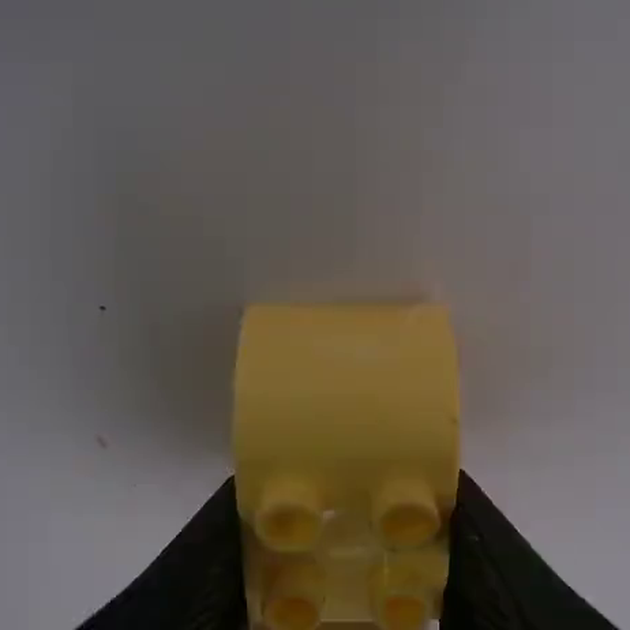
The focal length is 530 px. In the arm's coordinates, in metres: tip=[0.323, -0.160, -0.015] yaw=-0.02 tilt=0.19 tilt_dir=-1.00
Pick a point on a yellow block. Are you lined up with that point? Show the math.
Yellow block: pixel (348, 387)
Spot straight below the gripper: (348, 501)
Error right in the image ~ -0.001 m
Error up in the image ~ 0.031 m
Image right, in the arm's axes = (cos(yaw), sin(yaw)) = (cos(-0.02), sin(-0.02)) = (1.000, -0.020)
Image up, in the arm's axes = (-sin(yaw), cos(yaw)) = (0.020, 1.000)
Move = error right * image right + error up * image up = -0.001 * (1.000, -0.020) + 0.031 * (0.020, 1.000) = (0.000, 0.031) m
Goal = tip + move = (0.323, -0.160) + (0.000, 0.031) = (0.323, -0.129) m
Distance to move = sqrt(0.000**2 + 0.031**2) = 0.031 m
Lined up (within 0.02 m)? 0.031 >= 0.02, so no
